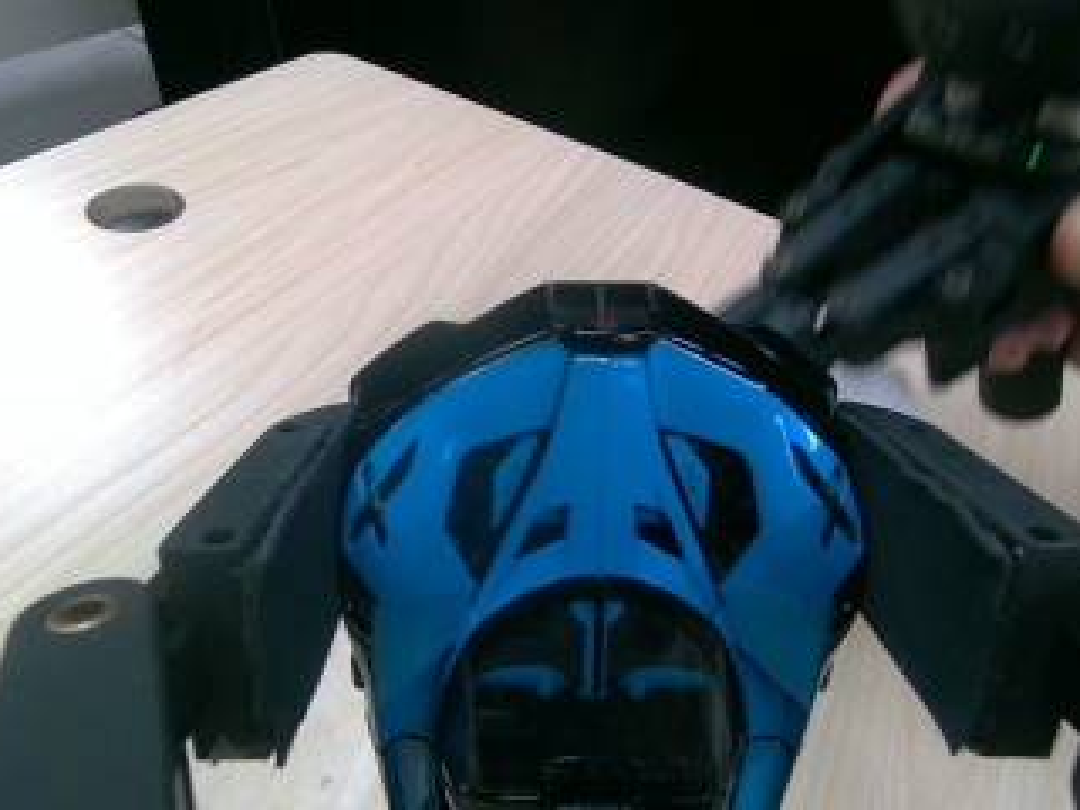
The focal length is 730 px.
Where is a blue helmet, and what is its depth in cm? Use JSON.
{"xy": [599, 521], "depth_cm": 7.9}
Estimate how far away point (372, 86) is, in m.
0.543
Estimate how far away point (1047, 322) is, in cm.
19.3
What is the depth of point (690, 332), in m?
0.082
